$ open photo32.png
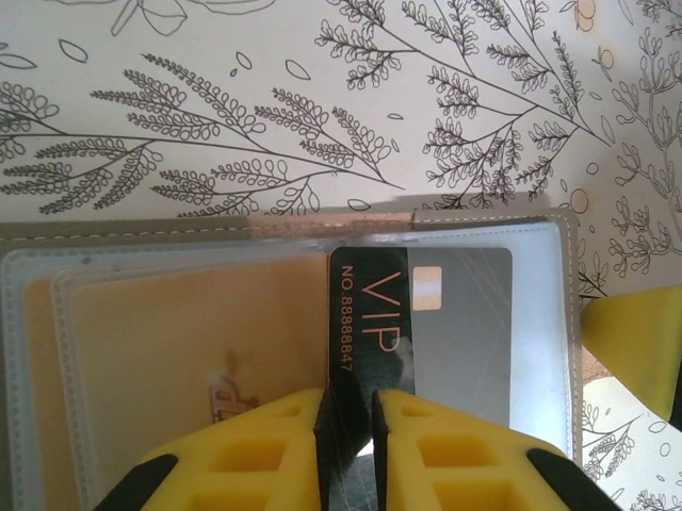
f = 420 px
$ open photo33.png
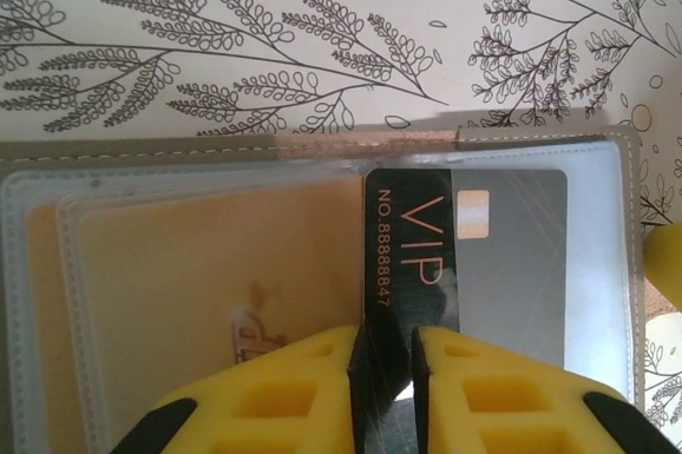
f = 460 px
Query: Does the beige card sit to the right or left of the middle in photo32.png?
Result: left
